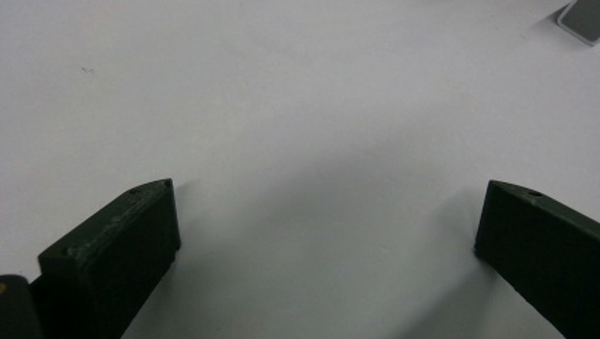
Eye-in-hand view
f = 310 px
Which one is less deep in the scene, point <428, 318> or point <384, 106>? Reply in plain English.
Pretty sure it's point <428, 318>.
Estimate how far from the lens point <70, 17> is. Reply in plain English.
Approximately 0.150 m.
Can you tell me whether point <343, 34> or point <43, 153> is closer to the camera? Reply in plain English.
It looks like point <43, 153> is nearer.
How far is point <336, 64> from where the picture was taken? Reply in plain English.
Depth: 0.133 m.
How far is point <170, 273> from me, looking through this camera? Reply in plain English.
Depth: 0.094 m.
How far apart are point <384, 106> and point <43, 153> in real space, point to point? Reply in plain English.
Estimated: 0.133 m.
